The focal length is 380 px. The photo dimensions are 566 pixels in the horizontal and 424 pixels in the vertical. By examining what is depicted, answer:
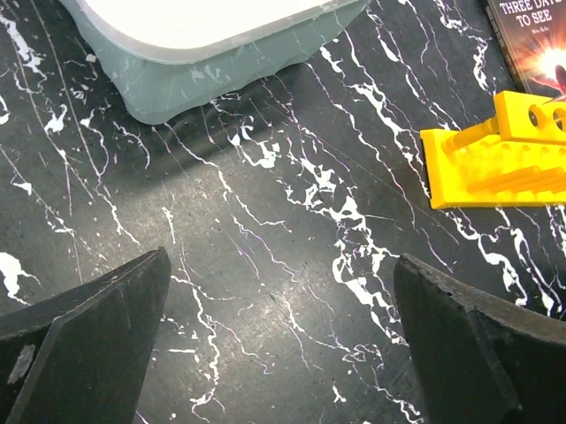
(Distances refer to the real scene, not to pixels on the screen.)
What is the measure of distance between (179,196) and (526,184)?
1.064 feet

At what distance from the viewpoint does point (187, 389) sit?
0.257 metres

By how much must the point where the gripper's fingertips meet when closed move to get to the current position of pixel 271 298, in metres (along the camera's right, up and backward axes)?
(-0.007, -0.046, -0.142)

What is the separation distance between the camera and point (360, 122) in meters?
0.354

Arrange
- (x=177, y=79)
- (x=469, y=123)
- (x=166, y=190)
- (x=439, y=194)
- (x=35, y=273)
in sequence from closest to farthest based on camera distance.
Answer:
(x=177, y=79) → (x=35, y=273) → (x=166, y=190) → (x=439, y=194) → (x=469, y=123)

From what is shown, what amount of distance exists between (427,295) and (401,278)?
0.026 m

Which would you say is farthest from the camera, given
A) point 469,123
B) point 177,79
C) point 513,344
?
point 469,123

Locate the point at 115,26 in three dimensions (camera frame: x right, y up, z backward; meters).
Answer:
(-0.059, 0.066, -0.135)

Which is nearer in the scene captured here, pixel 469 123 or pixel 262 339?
pixel 262 339

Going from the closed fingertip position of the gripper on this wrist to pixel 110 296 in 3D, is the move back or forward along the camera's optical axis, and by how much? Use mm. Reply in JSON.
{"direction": "back", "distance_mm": 47}

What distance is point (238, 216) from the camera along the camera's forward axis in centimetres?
29.3

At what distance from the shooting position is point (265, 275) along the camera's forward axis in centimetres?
29.3

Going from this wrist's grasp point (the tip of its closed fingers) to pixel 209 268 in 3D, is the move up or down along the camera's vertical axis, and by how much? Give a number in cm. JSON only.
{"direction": "down", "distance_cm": 2.2}

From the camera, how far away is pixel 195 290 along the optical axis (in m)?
0.271

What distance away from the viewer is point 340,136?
0.342 m

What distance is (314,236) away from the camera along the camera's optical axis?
315 mm

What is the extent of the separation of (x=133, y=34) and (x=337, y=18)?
14.8 centimetres

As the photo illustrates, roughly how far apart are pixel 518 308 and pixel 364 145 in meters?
0.273

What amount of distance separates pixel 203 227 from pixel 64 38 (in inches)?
6.52

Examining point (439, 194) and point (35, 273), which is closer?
point (35, 273)

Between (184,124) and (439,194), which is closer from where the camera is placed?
(184,124)

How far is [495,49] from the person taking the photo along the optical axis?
450 mm

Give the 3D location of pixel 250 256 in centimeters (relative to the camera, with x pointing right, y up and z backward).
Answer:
(-2.4, -3.4, -29.1)

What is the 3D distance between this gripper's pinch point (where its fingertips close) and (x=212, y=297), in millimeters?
141

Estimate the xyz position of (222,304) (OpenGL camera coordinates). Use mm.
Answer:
(-44, -67, -276)

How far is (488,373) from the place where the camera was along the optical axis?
80 mm

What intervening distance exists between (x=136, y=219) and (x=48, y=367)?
0.199m
